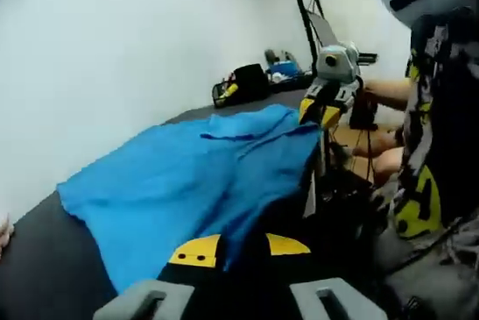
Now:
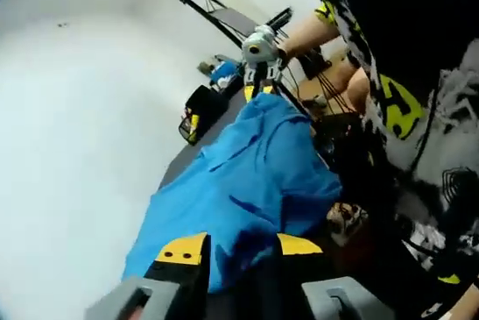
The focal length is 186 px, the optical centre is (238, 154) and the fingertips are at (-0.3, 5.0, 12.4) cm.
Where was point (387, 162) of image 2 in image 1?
[373, 246]
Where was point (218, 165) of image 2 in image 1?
[211, 136]
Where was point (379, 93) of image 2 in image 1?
[411, 181]
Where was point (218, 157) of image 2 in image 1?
[217, 130]
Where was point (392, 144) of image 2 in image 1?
[389, 235]
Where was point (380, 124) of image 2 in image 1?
[390, 209]
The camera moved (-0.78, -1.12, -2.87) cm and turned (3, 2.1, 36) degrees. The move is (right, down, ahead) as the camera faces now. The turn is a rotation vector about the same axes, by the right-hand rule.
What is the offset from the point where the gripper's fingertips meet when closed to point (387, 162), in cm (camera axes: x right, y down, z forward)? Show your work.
In image 1: (373, 246)
Lens distortion: too large to triangulate
Depth by eye ≈ 22.1 cm
Right of the camera ≈ 23.3 cm
Down from the camera ≈ 1.3 cm
Offset = (right, down, depth) - fingertips = (23.3, 1.3, 22.1) - (-0.3, 5.0, 12.4) = (23.6, -3.7, 9.7) cm
Between the fingers? no
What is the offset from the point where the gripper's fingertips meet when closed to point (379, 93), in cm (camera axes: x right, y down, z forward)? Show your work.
In image 1: (411, 181)
Lens distortion: too large to triangulate
Depth by eye ≈ 18.7 cm
Right of the camera ≈ 19.0 cm
Down from the camera ≈ -8.3 cm
Offset = (right, down, depth) - fingertips = (19.0, -8.3, 18.7) - (-0.3, 5.0, 12.4) = (19.3, -13.3, 6.3) cm
Between the fingers? no
